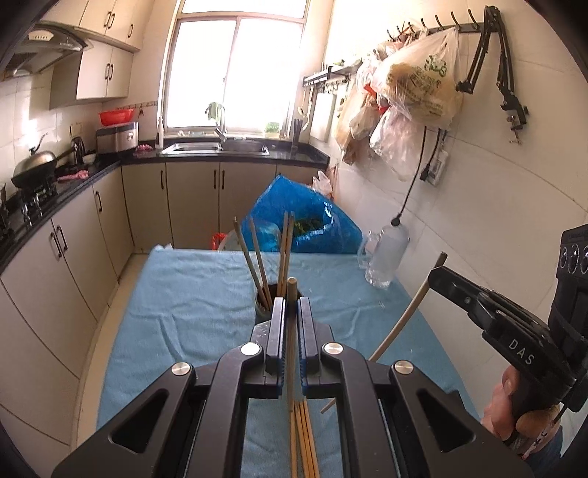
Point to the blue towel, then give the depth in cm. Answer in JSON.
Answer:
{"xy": [191, 294], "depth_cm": 45.2}

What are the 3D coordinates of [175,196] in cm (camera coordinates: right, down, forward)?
(-79.0, -33.4, 135.9)

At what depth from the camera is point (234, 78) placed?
1.48m

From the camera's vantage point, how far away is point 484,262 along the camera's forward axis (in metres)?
0.42

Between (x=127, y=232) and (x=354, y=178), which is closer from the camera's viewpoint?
(x=354, y=178)

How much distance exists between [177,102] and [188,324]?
1963mm

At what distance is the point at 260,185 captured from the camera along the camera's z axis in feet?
4.73

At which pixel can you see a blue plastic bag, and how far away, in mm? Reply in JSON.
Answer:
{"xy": [305, 213], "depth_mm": 902}

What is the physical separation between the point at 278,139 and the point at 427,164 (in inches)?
58.02

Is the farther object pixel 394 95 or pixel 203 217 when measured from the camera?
pixel 203 217

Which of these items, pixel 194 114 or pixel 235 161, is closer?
pixel 235 161

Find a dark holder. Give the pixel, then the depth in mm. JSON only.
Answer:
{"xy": [260, 310], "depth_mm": 340}

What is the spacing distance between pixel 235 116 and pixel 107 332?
1891 mm

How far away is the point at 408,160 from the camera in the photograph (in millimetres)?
649

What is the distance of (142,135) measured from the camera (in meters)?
1.46

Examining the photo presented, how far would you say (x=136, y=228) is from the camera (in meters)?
1.42

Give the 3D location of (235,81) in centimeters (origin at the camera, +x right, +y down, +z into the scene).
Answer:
(-48.1, -140.0, 150.2)

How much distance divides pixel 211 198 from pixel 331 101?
1.05 metres

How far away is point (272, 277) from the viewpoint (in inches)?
21.57

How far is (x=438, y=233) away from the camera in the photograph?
1.926 feet
